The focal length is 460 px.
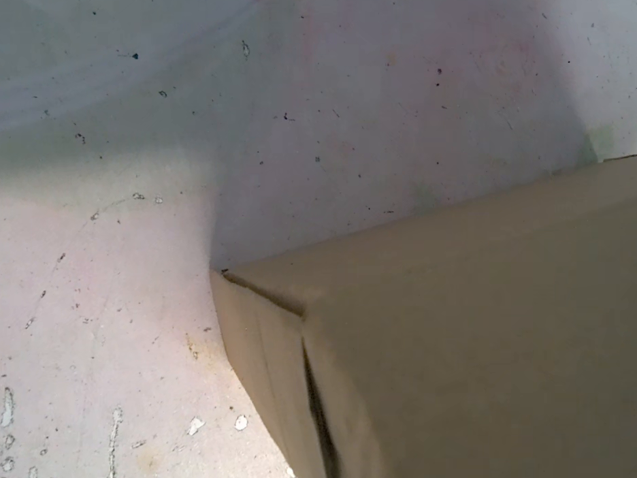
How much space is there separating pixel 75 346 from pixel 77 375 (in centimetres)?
1.3

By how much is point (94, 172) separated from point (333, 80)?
0.436ft

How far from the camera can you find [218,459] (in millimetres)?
240

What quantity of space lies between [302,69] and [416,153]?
0.081m

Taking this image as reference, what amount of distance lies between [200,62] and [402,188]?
12.9 centimetres

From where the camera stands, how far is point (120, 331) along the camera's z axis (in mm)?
227

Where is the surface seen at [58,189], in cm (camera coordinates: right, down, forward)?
(-12.0, -2.0, 22.1)

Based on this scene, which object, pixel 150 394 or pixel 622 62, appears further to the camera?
pixel 622 62

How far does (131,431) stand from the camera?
22.8cm

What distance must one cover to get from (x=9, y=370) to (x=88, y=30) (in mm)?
151

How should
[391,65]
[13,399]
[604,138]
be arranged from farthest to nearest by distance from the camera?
[604,138], [391,65], [13,399]

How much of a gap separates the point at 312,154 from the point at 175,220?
0.081 m

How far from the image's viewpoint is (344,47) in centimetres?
26.7

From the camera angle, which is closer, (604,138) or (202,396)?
(202,396)

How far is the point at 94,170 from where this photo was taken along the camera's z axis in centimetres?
22.6

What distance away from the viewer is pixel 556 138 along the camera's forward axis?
0.316 meters

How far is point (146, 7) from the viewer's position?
235 mm

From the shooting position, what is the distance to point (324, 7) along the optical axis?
26.4 centimetres

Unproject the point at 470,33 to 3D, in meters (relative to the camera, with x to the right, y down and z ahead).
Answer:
(0.097, -0.120, 0.295)

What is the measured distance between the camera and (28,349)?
0.216 meters

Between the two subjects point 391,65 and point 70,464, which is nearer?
point 70,464

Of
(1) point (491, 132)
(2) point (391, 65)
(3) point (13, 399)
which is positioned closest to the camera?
(3) point (13, 399)

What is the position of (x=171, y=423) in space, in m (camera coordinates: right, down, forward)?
(-0.074, 0.089, 0.233)
